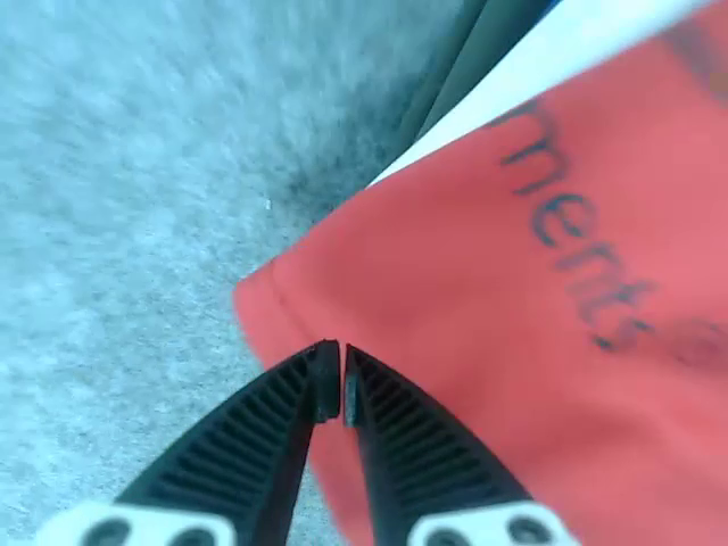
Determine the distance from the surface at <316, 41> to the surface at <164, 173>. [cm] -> Around 6.2 cm.
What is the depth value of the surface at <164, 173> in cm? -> It's about 16.1 cm away.
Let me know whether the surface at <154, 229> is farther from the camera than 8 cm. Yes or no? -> Yes.
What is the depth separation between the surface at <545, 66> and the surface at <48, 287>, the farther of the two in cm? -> Around 6.4 cm deeper.
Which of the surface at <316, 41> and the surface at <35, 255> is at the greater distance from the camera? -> The surface at <35, 255> is farther.
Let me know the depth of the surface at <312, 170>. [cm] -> 16.0 cm or so.
